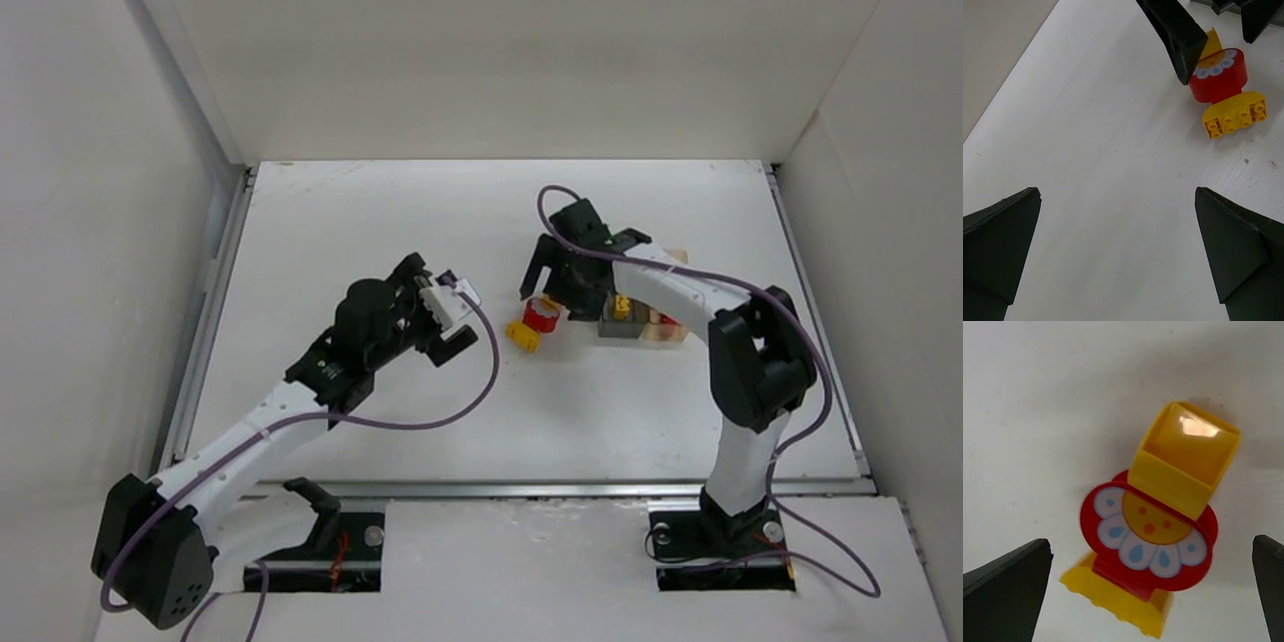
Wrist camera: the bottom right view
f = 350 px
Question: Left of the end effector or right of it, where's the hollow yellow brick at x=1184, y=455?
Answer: right

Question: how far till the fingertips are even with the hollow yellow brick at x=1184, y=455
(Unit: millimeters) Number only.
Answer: 15

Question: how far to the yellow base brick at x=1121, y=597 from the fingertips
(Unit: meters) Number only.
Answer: 0.051

